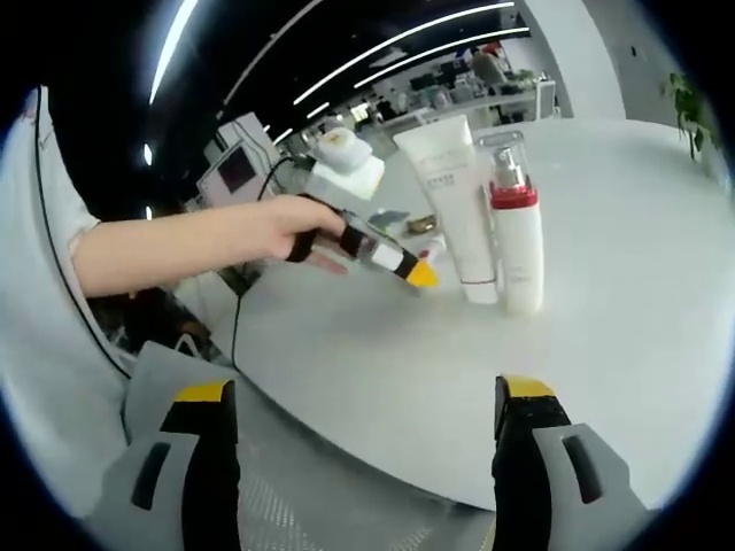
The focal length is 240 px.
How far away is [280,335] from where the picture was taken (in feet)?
1.26

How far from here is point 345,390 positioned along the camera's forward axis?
9.61 inches

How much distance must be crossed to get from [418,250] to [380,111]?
5.65 m

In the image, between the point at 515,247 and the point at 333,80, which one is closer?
the point at 515,247

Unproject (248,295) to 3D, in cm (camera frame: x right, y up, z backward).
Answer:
(-30.9, -5.2, -60.2)

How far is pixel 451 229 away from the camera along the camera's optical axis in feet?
0.66

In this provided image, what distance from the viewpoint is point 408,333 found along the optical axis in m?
0.27

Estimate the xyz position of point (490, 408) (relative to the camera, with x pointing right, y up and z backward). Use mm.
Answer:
(104, -108, -158)

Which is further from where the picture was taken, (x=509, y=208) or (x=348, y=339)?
(x=348, y=339)

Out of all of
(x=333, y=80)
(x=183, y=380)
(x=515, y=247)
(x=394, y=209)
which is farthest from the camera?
(x=333, y=80)

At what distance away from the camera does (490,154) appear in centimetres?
13.6

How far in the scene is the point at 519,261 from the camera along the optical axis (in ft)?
0.55

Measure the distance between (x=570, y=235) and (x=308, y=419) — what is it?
39.6cm

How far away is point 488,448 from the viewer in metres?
0.13

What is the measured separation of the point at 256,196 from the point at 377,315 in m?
0.62

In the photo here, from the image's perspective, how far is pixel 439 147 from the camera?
0.16 m

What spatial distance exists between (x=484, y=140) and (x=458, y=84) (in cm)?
446.8

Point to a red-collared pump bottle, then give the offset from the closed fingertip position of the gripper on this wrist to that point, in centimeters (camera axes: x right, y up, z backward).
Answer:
[515,239], offset (10.2, 8.3, -2.9)
